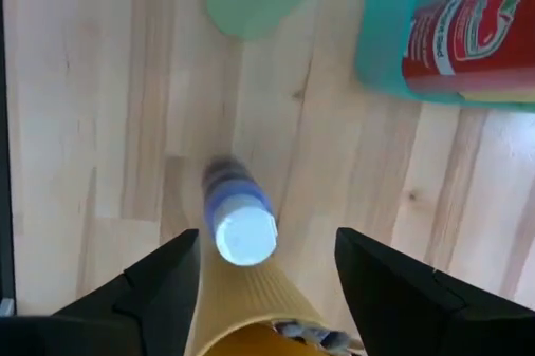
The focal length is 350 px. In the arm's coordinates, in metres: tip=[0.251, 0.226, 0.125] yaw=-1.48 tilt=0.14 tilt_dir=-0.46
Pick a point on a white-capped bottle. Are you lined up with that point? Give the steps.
White-capped bottle: at (243, 232)
Spot straight below the gripper: (261, 209)
Error right in the image ≈ -0.008 m
Error up in the image ≈ -0.008 m
Image right, in the arm's axes = (cos(yaw), sin(yaw)) = (cos(-1.48), sin(-1.48)) = (0.091, -0.996)
Image up, in the arm's axes = (-sin(yaw), cos(yaw)) = (0.996, 0.091)
Move = error right × image right + error up × image up = -0.008 × (0.091, -0.996) + (-0.008) × (0.996, 0.091) = (-0.009, 0.007) m
Goal = tip + move = (0.251, 0.226) + (-0.009, 0.007) = (0.242, 0.233) m
Length of the move = √((-0.009)² + 0.007²) = 0.011 m
Lined up (within 0.02 m)? 0.011 < 0.02, so yes
